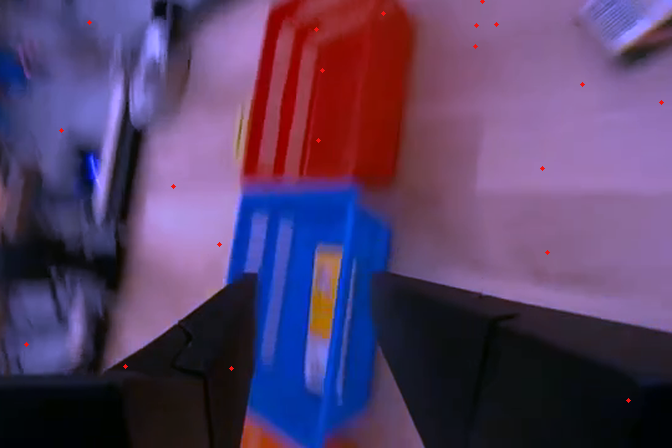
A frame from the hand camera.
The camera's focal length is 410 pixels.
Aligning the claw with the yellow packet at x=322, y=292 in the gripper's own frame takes 18 mm right and 87 mm down.
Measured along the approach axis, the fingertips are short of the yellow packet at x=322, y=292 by 148 mm.
